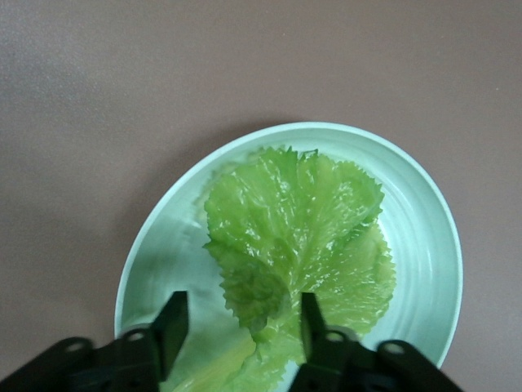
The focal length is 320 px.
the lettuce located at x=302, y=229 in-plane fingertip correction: right 3.0cm, then up 4.8cm
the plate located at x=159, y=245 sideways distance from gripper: left 4.0cm
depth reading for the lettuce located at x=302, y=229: 15.9cm
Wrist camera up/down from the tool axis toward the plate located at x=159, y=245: up
